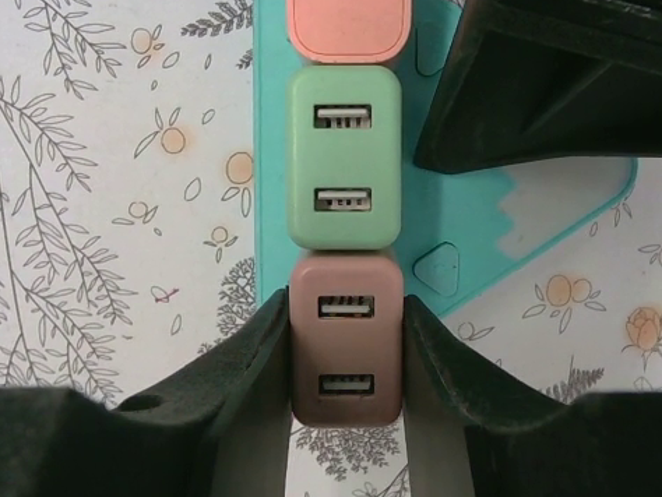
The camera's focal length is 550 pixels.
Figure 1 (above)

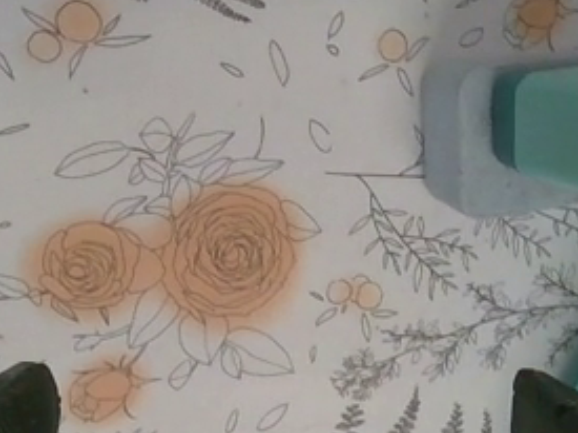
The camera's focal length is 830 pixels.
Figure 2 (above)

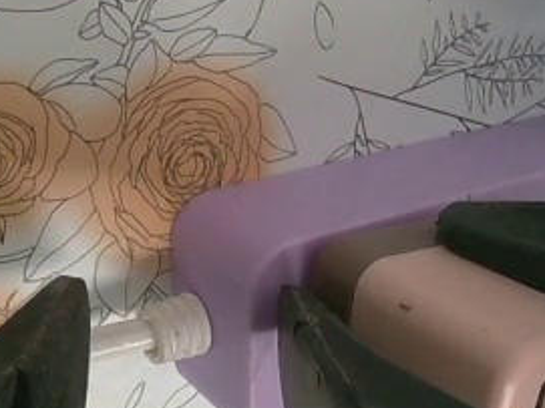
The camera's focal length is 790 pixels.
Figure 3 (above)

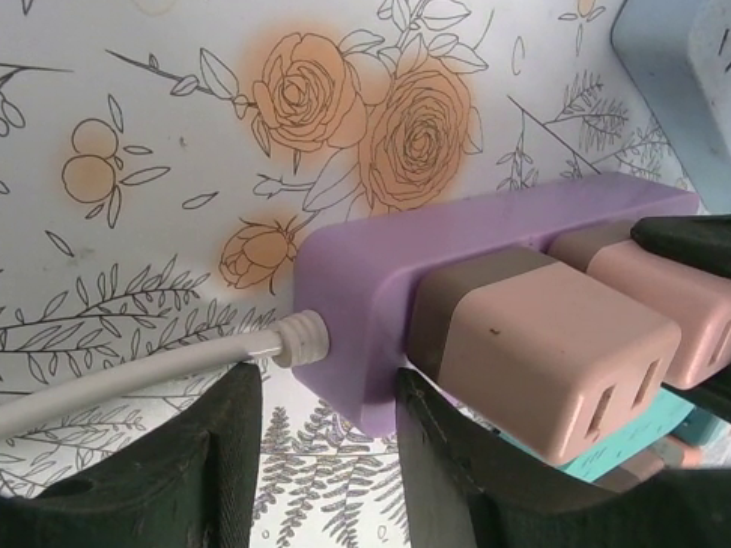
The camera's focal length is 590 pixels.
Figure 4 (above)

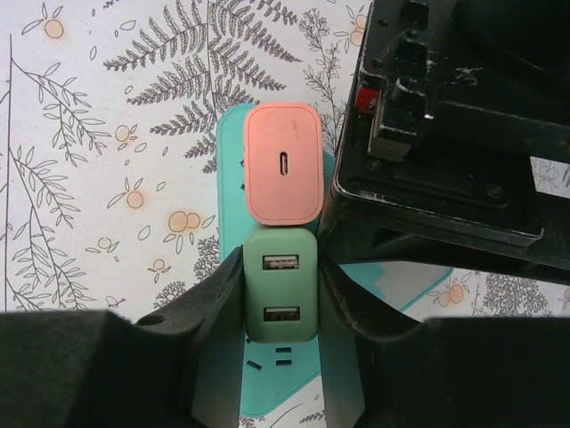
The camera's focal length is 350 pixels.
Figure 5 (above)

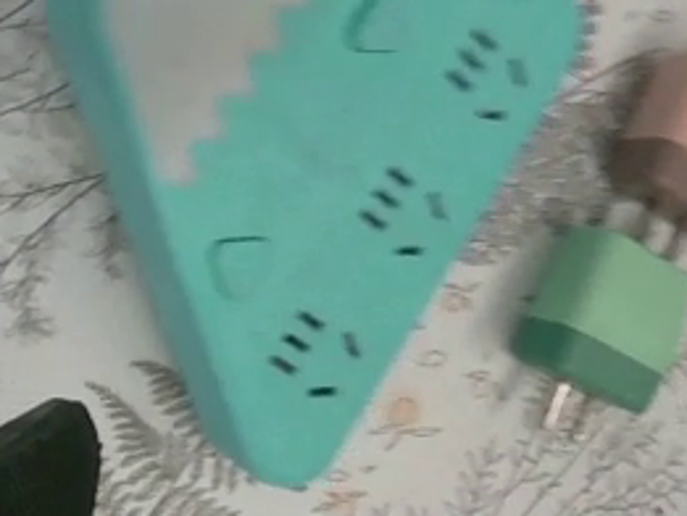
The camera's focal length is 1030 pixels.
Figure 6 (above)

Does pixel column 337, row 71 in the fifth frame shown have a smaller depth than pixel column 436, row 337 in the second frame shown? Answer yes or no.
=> yes
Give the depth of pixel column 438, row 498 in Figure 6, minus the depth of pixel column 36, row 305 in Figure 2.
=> 78 mm
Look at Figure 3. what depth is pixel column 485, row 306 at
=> 132 mm
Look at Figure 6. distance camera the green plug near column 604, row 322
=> 295 mm
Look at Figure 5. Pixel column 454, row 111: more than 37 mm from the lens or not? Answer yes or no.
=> yes
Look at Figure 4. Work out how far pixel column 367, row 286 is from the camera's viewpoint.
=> 133 mm
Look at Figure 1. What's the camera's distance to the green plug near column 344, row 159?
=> 121 mm
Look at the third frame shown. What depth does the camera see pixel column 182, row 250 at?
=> 169 mm
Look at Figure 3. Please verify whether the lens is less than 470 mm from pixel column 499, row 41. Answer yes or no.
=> yes
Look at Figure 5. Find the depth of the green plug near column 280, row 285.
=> 119 mm
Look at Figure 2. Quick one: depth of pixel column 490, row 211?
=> 244 mm
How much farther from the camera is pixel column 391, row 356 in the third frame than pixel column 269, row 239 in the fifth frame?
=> 21 mm
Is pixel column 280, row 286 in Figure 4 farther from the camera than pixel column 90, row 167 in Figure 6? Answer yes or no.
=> no
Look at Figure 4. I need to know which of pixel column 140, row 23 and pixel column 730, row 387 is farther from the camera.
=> pixel column 730, row 387
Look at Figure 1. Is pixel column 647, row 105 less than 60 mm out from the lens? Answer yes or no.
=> no
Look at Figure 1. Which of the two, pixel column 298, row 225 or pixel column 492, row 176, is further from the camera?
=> pixel column 492, row 176
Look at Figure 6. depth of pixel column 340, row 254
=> 253 mm
